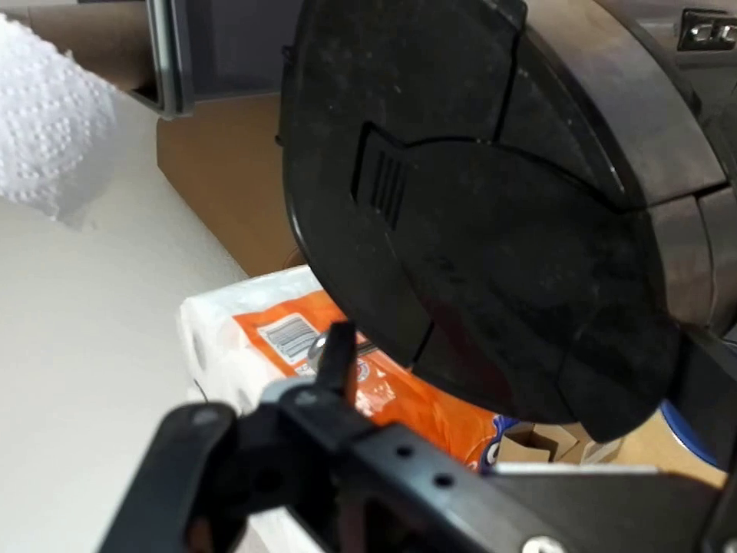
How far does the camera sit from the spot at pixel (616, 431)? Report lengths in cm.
16.9 centimetres
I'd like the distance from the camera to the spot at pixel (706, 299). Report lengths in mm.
147 millimetres
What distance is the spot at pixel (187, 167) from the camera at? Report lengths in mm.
1237 millimetres
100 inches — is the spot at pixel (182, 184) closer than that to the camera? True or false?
true
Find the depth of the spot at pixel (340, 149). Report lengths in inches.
8.7 inches
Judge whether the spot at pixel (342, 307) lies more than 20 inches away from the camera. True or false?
false
